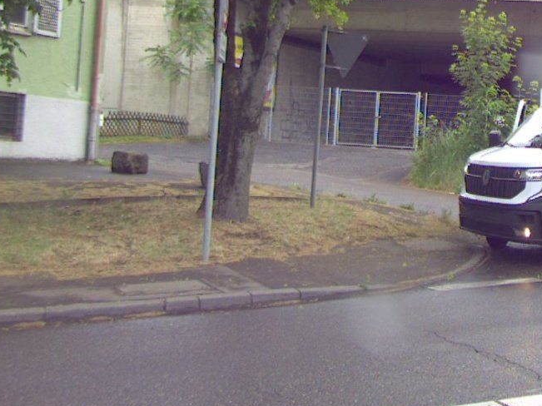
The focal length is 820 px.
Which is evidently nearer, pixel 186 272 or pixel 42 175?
pixel 186 272

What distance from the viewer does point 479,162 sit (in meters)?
10.8

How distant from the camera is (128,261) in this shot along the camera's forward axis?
31.0ft

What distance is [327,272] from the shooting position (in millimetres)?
8955

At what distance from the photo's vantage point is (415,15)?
3229 cm

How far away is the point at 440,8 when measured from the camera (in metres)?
31.9

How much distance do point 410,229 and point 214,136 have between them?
10.3 feet

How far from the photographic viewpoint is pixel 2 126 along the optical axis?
18119mm

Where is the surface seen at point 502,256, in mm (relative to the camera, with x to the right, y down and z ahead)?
(3014, 688, 10436)

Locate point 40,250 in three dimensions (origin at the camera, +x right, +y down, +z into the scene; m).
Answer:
(-2.51, 0.49, 9.69)

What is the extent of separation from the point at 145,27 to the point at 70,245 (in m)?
24.5

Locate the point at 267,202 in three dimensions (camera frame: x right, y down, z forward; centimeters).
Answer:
(-2, -1, 1248)

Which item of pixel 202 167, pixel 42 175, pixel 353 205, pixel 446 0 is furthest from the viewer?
pixel 446 0

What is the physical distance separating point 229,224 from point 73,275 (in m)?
2.81

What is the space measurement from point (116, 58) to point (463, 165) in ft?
80.8

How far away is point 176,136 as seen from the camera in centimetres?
2934

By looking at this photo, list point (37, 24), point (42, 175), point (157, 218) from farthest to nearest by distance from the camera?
point (37, 24), point (42, 175), point (157, 218)

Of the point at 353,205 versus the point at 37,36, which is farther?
the point at 37,36

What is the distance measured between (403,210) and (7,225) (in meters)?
6.03

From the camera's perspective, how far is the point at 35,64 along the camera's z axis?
1805 centimetres

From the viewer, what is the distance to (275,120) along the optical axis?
3634 cm

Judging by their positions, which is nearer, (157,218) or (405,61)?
(157,218)

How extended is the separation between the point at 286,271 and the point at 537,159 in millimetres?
3603
